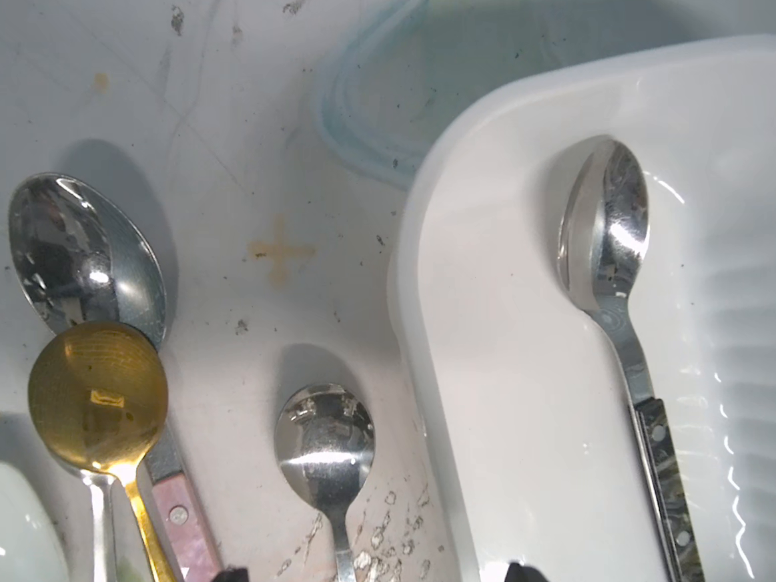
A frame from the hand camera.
Input: When the gold spoon located at (x=99, y=383) is pulled away from the large silver spoon located at (x=606, y=219), which side of the gold spoon located at (x=99, y=383) goes first, left or right?
Output: left
Input: To tow the dark handle toward the nearer side edge of the picture, do you pull it right?
Output: yes
Input: In a vertically flipped version of this photo, is the dark handle on the right or left?
Output: right
Input: Is more or less of the large silver spoon located at (x=606, y=219) found on the photo's right half than on its left half?
Output: more
